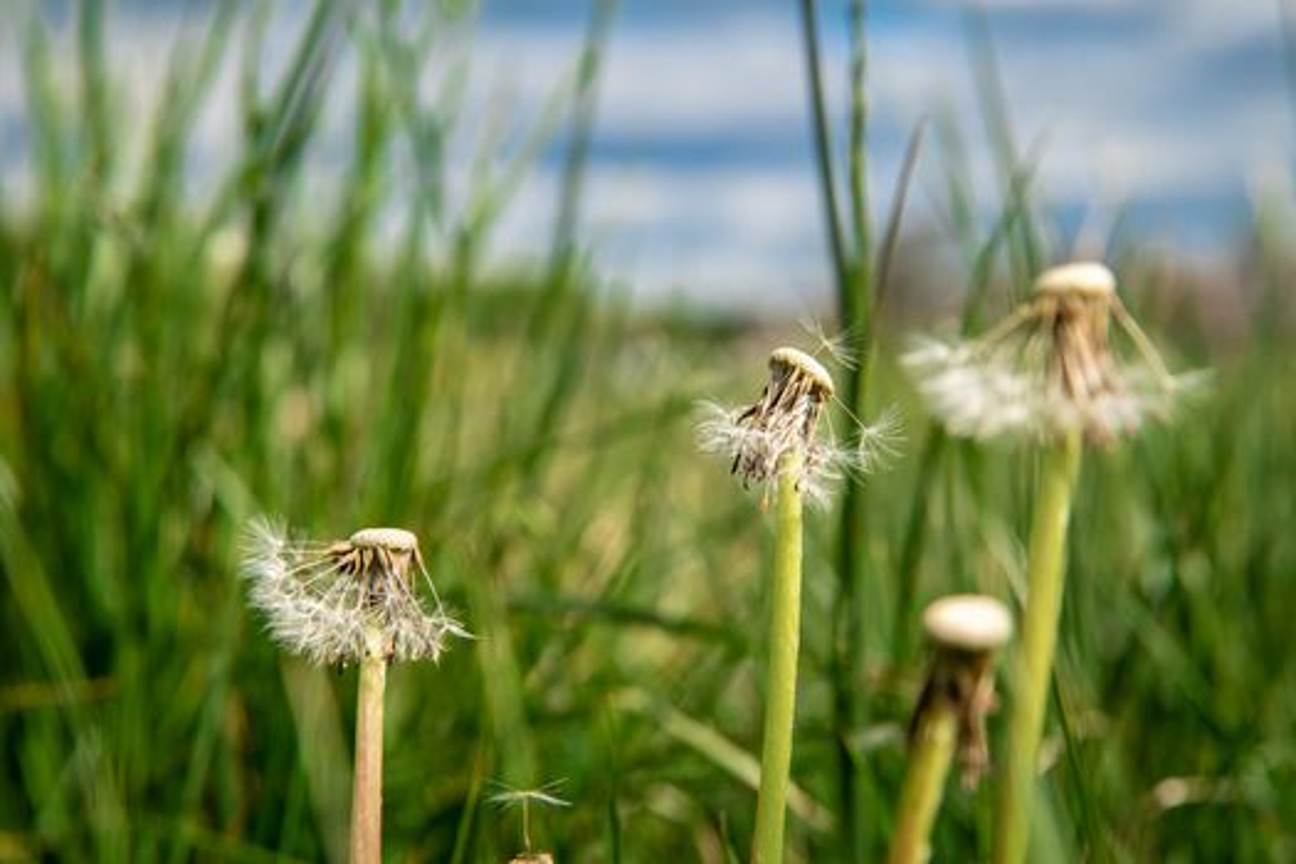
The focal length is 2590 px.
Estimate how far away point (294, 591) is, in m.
0.366
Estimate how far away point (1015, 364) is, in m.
0.336
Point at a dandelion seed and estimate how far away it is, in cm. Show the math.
Location: (1052, 369)
Opposite edges: (919, 381), (1200, 376)
Apparent size = √((1200 − 919)² + (381 − 376)²) = 281 px
Real size ≈ 3.5 cm
Distance from the camera = focal length × real size ÷ apparent size = 2590 × 3.5 ÷ 281 = 32.3 cm
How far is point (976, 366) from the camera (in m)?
0.349
